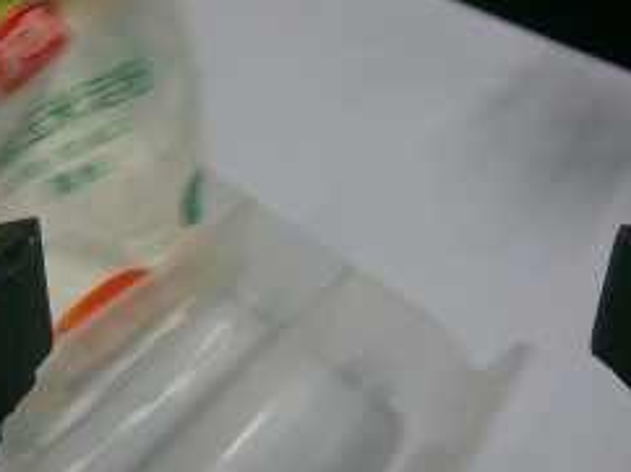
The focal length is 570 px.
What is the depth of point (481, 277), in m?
0.315
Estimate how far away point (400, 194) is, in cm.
35.6
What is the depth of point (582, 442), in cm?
25.3
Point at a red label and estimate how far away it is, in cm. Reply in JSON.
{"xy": [27, 37], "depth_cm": 15.6}
